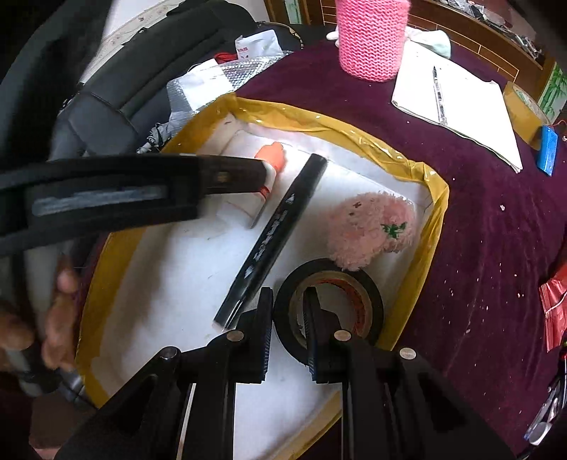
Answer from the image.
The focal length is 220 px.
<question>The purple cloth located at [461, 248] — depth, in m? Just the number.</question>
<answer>0.123</answer>
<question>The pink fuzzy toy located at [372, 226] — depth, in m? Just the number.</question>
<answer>0.099</answer>
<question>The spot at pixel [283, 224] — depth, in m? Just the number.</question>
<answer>0.137</answer>
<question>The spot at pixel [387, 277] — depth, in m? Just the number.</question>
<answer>0.121</answer>
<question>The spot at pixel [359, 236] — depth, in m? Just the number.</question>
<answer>0.100</answer>
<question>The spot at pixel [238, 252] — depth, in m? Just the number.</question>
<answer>0.147</answer>
